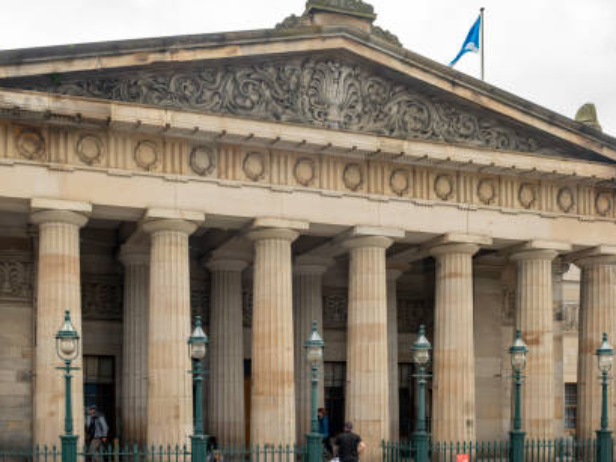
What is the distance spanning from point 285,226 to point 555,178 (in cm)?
985

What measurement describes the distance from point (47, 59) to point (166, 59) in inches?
127

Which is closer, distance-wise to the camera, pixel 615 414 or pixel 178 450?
pixel 178 450

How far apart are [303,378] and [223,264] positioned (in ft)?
16.2

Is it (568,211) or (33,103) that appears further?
(568,211)

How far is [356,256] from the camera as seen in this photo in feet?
101

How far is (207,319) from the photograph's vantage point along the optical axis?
34562 mm

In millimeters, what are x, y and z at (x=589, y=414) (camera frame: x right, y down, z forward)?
(9447, 6161, 33804)

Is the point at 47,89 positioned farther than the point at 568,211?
No

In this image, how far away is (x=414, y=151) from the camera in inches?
1203

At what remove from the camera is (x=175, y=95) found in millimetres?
28145

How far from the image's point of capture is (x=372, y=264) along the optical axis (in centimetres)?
3047

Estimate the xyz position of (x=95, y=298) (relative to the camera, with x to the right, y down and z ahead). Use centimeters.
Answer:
(-704, 224, 3364)

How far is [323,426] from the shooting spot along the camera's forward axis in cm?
3210

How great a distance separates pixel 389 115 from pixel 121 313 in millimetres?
11225

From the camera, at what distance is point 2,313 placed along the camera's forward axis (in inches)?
1234

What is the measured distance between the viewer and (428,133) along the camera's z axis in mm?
31260

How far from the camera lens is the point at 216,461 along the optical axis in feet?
81.6

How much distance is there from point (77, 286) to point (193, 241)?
7886 mm

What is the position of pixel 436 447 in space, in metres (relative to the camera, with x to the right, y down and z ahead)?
(3.76, 6.37, 29.73)

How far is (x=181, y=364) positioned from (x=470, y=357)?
374 inches
